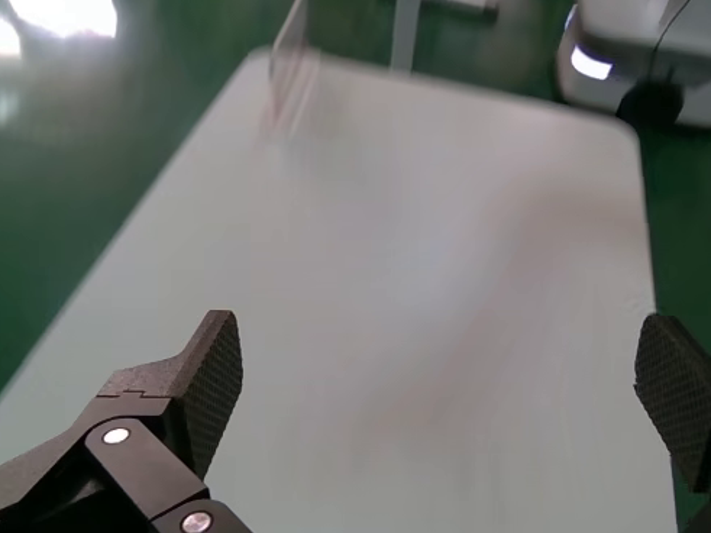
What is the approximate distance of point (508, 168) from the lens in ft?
2.449

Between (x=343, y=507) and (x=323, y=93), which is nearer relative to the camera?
(x=343, y=507)

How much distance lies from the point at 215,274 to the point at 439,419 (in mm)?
236

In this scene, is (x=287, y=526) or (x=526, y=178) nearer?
(x=287, y=526)

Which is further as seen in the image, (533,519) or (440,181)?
(440,181)

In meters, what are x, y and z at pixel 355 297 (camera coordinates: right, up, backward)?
(0.001, -0.029, -0.584)

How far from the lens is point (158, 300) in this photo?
0.547 meters

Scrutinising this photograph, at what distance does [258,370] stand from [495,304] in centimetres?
23.7

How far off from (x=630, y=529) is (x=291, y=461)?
27.5 centimetres

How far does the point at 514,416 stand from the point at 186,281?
30.9cm

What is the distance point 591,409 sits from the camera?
54.5 centimetres

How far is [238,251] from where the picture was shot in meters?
0.597

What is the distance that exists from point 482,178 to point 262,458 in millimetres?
415

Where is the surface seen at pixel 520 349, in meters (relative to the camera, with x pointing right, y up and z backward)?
(0.154, -0.078, -0.576)

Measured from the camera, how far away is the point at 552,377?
0.562 metres

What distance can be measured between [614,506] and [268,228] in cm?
39.8

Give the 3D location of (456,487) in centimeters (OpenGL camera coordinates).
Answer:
(7.9, -17.3, -47.9)

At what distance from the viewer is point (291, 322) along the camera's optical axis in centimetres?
55.4

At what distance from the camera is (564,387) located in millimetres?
556

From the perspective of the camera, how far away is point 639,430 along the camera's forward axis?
0.538m

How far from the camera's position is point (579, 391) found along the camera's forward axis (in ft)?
1.823
